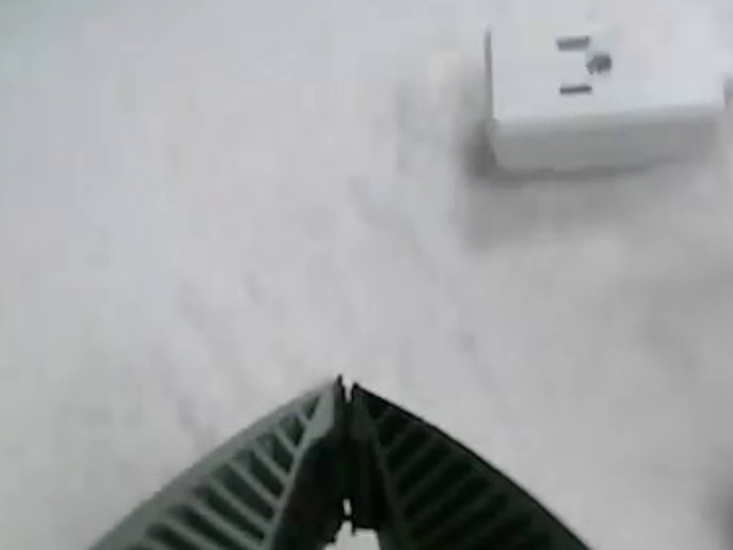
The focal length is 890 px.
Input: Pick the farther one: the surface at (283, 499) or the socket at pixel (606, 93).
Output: the socket at pixel (606, 93)
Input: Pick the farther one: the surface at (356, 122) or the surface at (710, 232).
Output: the surface at (356, 122)
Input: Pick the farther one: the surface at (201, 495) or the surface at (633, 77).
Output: the surface at (633, 77)
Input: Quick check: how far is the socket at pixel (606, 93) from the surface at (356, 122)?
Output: ~0.072 meters
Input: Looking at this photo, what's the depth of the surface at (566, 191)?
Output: ~0.205 meters
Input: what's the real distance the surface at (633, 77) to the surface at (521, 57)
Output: ~0.026 meters
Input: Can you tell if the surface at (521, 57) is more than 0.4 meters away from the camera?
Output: no
